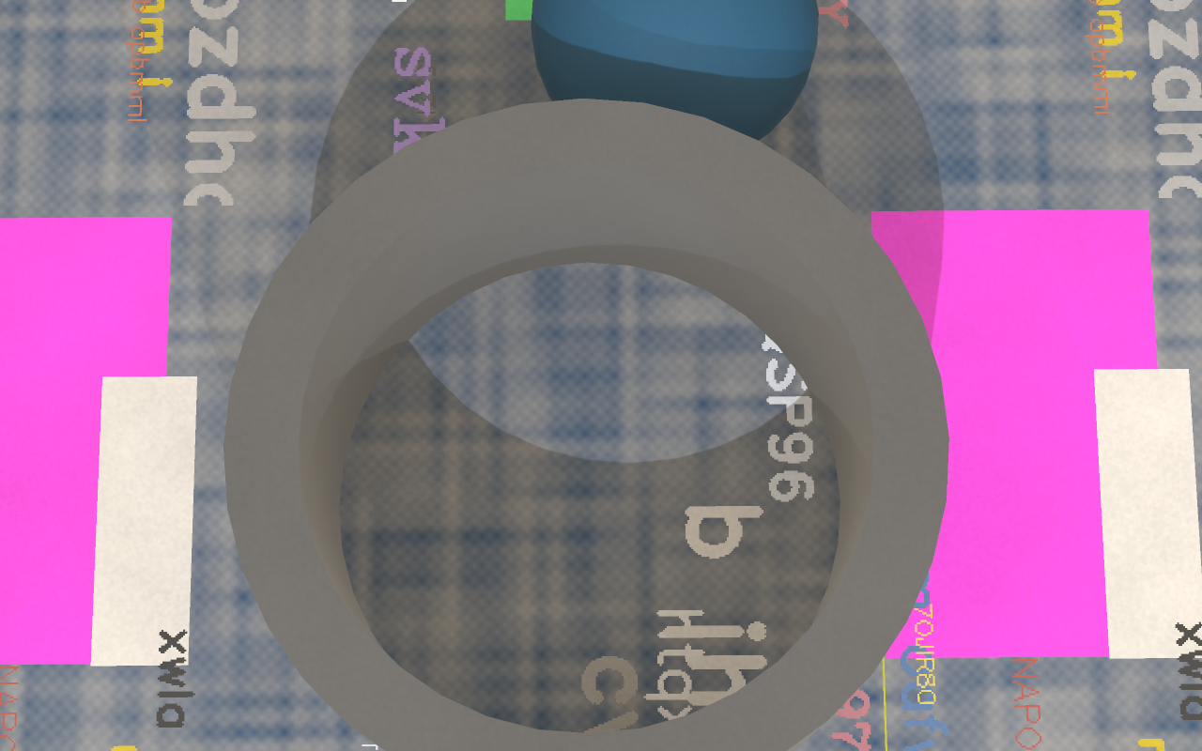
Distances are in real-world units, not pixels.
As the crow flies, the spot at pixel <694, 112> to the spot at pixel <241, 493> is 8 cm.
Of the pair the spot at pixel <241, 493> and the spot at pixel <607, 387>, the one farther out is the spot at pixel <607, 387>.
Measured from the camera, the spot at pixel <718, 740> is 30 cm away.
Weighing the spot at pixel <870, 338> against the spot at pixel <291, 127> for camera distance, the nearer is the spot at pixel <870, 338>.
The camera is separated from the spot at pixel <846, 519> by 35 cm.
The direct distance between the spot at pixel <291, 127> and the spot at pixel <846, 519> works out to 11 cm.
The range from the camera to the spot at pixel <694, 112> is 34 cm.
